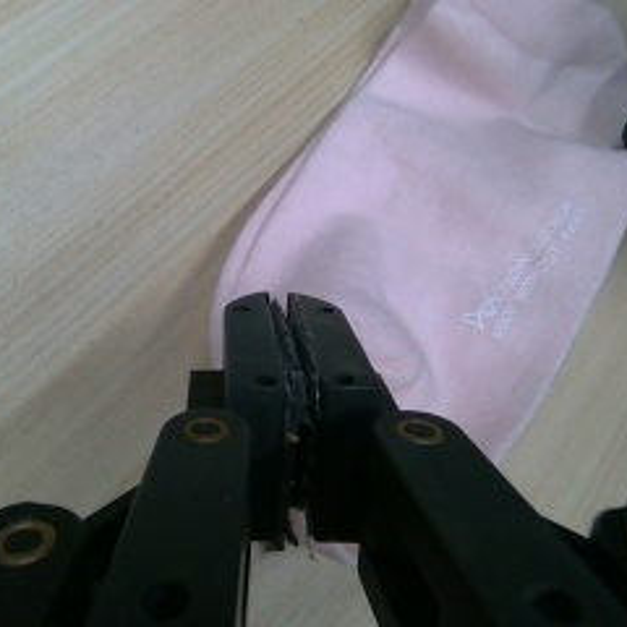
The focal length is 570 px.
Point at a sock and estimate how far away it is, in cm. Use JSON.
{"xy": [461, 197], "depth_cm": 14.2}
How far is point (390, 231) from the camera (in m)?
0.141
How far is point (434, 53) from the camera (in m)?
0.166
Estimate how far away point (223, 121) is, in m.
0.153
